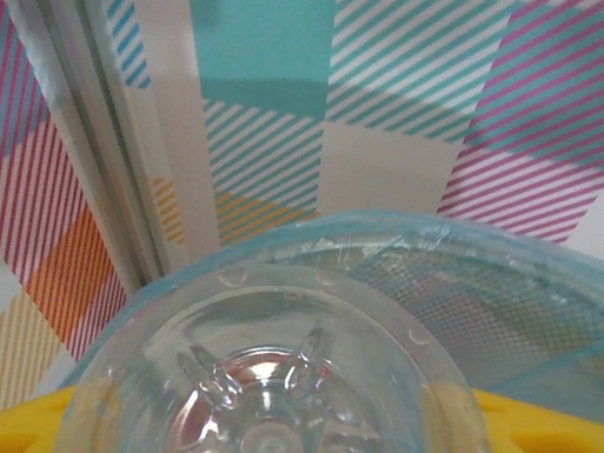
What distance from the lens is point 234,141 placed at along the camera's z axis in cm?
33.9

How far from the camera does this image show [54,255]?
34.3 cm

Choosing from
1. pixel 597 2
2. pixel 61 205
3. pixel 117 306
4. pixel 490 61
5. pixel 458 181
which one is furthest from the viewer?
pixel 117 306

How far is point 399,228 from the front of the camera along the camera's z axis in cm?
19.8

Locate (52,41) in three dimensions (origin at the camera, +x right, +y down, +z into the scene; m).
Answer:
(-0.155, -0.115, 0.277)

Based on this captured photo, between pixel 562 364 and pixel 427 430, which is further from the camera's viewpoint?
pixel 562 364

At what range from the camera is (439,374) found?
8.0 cm

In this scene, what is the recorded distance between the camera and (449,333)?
0.712 feet

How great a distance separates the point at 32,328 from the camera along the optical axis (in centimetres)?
33.3

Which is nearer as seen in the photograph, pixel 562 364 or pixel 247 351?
pixel 247 351

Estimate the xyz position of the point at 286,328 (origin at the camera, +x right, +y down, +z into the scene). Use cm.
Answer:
(-0.3, 1.9, 8.8)

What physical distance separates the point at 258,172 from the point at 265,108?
0.191 feet

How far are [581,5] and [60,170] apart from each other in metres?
0.331

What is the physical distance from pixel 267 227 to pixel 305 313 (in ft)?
1.026

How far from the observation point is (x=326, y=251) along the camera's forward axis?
19.5 cm

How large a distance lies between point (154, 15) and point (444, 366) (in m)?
0.278

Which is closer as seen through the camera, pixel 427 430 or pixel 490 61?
pixel 427 430

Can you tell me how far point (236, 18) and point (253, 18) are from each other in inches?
0.44

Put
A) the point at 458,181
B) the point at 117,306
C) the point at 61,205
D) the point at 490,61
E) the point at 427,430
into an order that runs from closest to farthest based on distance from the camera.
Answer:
the point at 427,430, the point at 490,61, the point at 458,181, the point at 61,205, the point at 117,306

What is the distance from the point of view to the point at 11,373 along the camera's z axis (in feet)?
1.053

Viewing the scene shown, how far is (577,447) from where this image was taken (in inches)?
2.80

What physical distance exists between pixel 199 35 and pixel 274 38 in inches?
1.94

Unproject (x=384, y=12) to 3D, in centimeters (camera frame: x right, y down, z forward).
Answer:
(4.3, -11.3, 24.8)
